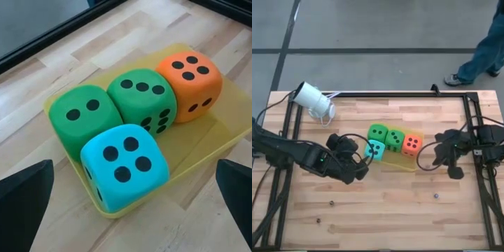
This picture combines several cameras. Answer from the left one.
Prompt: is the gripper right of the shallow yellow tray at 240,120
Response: nope

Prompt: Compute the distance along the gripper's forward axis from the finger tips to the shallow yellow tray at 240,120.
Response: about 25.5cm

